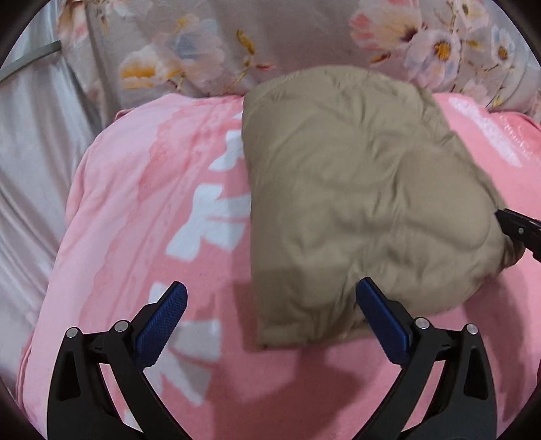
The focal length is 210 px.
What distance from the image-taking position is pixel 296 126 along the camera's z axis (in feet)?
0.505

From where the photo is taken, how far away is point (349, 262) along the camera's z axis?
0.112 meters

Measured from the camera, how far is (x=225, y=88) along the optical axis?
438mm

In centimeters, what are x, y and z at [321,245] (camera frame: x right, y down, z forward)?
(2.9, 1.5, 11.5)

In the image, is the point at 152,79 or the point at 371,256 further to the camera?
the point at 152,79

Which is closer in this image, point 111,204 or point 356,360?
point 356,360

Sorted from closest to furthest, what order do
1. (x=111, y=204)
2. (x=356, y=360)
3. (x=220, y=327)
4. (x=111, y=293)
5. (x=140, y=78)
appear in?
(x=356, y=360) < (x=220, y=327) < (x=111, y=293) < (x=111, y=204) < (x=140, y=78)

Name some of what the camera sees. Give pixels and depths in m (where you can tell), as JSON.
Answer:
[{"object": "folded tan garment", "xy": [365, 203]}, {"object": "floral quilt", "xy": [216, 41]}, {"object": "pink blanket", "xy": [142, 203], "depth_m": 0.293}]

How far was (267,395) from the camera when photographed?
11.3 centimetres

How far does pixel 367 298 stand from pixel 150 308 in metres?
0.107

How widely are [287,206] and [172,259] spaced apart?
15.0 cm

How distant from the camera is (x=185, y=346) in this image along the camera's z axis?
0.474ft

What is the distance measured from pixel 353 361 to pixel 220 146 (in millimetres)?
355

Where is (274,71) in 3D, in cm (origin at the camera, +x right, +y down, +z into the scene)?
(0.9, -34.0, 39.0)

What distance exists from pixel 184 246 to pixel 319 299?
16.2 cm

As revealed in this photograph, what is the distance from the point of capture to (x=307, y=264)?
112mm

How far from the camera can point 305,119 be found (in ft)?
0.511

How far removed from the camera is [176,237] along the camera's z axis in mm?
227
